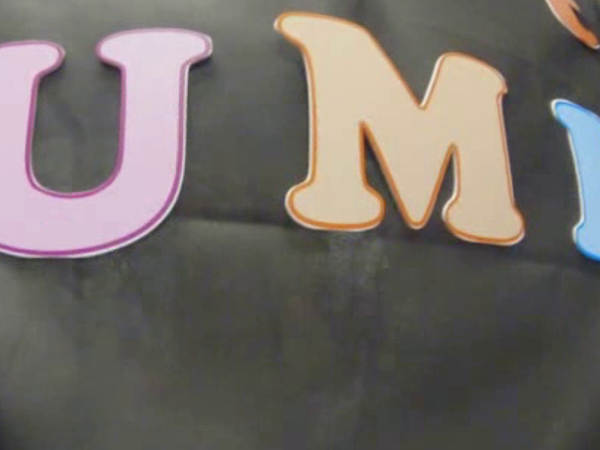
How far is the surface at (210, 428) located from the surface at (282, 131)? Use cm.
About 32.1 cm.

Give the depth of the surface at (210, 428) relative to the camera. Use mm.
Somewhere near 382 mm.

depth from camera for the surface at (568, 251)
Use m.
About 0.510 m.

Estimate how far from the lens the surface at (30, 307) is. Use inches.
The camera is 14.4 in from the surface at (30, 307).

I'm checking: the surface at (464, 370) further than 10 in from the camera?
Yes

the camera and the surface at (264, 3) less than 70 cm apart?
Yes

